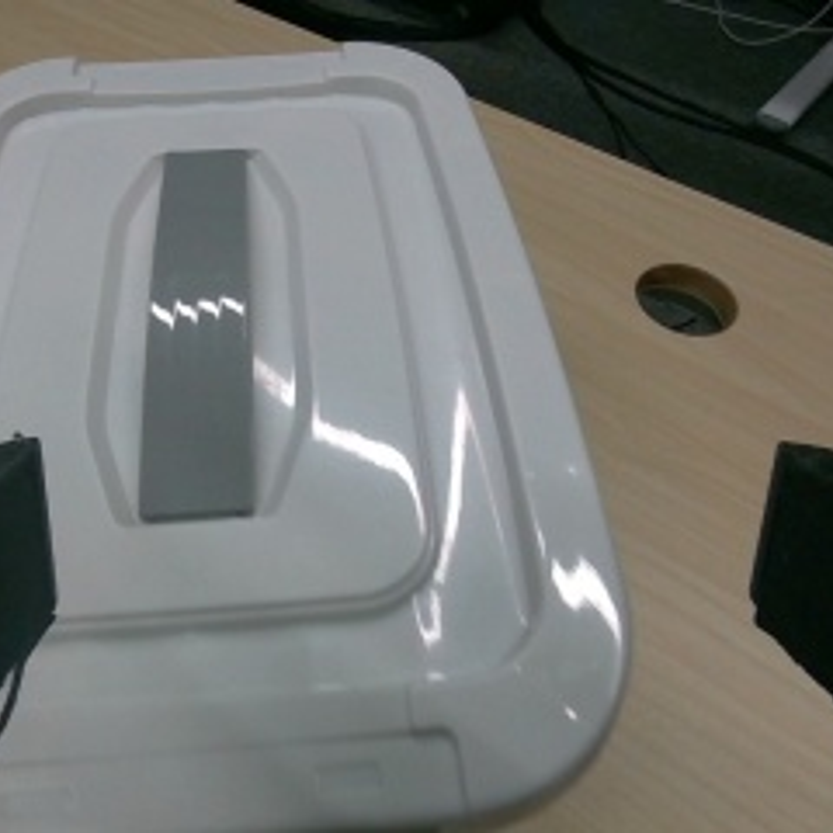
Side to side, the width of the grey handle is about 0.03 m.
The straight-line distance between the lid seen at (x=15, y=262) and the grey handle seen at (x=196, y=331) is 0.06 m.
